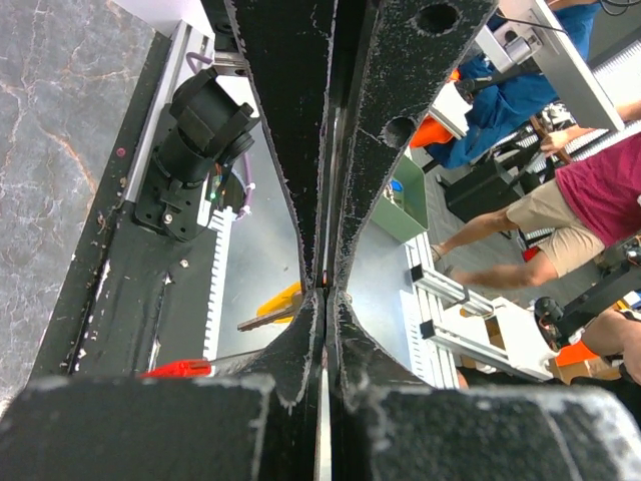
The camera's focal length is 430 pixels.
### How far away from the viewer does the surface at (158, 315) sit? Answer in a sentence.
Seen from the camera, the surface at (158, 315) lies at a depth of 43.3 centimetres.

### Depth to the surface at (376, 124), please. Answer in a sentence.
The surface at (376, 124) lies at roughly 10.5 centimetres from the camera.

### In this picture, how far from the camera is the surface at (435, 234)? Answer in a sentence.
The scene depth at the surface at (435, 234) is 271.8 centimetres.

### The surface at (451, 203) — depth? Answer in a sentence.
The surface at (451, 203) sits 309.4 centimetres from the camera.

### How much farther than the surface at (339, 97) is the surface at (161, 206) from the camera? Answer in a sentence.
Behind the surface at (339, 97), at a greater camera distance, sits the surface at (161, 206), by 38.7 centimetres.

